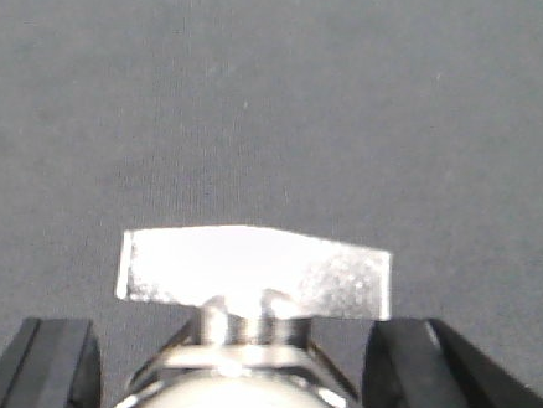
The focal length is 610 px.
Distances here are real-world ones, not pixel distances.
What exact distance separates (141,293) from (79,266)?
0.302 meters

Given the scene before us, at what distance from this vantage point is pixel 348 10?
1.952 ft

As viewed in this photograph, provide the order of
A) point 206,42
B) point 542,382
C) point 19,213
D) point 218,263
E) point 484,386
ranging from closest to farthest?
point 484,386
point 218,263
point 542,382
point 19,213
point 206,42

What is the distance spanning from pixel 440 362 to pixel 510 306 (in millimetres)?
324

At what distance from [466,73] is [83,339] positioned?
0.493 meters

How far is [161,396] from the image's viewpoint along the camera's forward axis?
0.088 meters

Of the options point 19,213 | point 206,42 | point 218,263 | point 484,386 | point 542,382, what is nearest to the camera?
point 484,386

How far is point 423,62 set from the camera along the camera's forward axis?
54.5 centimetres

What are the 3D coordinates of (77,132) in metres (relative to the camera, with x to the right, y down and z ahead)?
(-0.159, -0.059, 0.493)

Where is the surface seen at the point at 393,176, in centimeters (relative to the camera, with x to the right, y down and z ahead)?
(9.0, -2.0, 46.3)

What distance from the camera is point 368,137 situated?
48.9cm

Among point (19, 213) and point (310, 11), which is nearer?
point (19, 213)

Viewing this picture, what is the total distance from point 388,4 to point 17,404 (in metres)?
0.575

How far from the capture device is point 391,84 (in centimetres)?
52.8

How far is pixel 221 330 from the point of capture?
110 mm

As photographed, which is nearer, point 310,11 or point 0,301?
point 0,301

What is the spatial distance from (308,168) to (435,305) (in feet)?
0.459

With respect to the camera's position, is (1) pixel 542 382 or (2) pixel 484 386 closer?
(2) pixel 484 386

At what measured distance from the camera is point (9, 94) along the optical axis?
1.709 ft

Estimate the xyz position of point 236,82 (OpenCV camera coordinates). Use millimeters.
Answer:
(-31, -106, 534)

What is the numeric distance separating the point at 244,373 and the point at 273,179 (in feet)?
1.233

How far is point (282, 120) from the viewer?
50.4 cm

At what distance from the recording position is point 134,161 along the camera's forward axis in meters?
0.475
